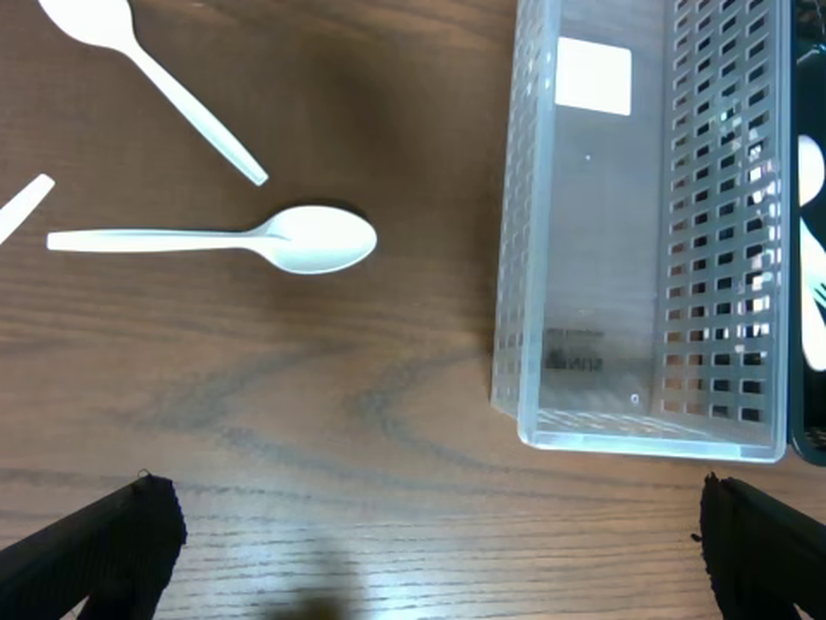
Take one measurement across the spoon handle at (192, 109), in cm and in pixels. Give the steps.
True size ≈ 9.9 cm
Endpoints: (134, 51), (264, 181)
Apparent size = sqrt((264 - 134)^2 + (181 - 51)^2) = 184 px
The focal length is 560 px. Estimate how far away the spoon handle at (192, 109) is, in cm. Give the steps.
Distance from the camera = focal length * true size / apparent size = 560 * 9.9 / 184 = 30.1 cm
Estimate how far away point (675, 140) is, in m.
0.348
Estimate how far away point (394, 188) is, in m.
0.323
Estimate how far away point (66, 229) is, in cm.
28.6
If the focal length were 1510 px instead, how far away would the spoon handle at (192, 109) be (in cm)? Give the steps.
Distance from the camera = focal length * true size / apparent size = 1510 * 9.9 / 184 = 81.2 cm
